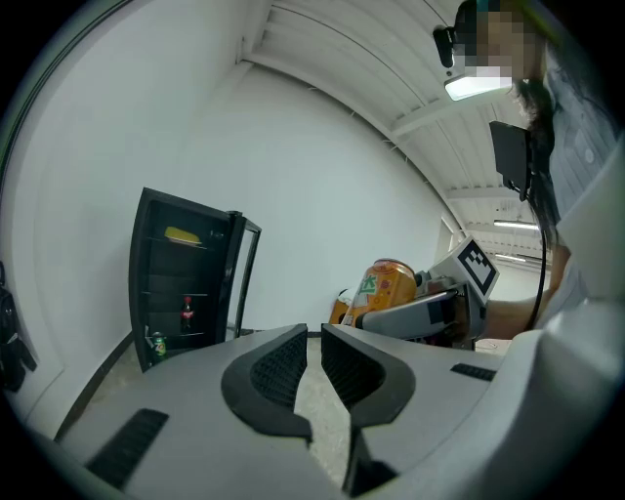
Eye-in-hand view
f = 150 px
(1) Find the distance between the black fridge and the camera. Give it in cm. Format: JSON
Solution: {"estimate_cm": 59.6}
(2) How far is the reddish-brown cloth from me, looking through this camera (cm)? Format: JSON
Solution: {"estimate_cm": null}
(3) Find the distance between the surface at (292, 280) and the camera. Give it in cm. Format: JSON
Solution: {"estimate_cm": 133.9}
